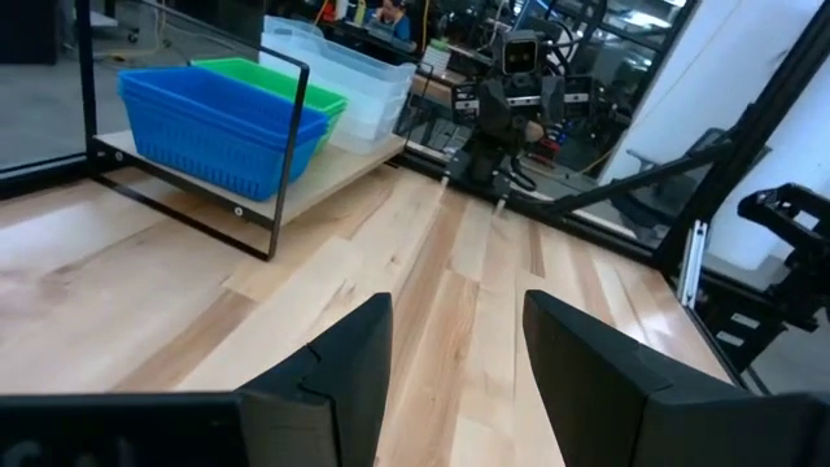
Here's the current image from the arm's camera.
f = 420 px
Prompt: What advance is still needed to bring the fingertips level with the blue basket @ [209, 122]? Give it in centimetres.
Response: 26.2 cm

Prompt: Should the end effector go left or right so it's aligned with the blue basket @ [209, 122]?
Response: left

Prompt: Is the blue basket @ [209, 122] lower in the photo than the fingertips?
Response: no

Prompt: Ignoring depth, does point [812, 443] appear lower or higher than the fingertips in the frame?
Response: lower

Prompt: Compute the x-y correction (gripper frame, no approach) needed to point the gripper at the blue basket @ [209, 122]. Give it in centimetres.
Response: 18.6 cm to the left; 2.7 cm up

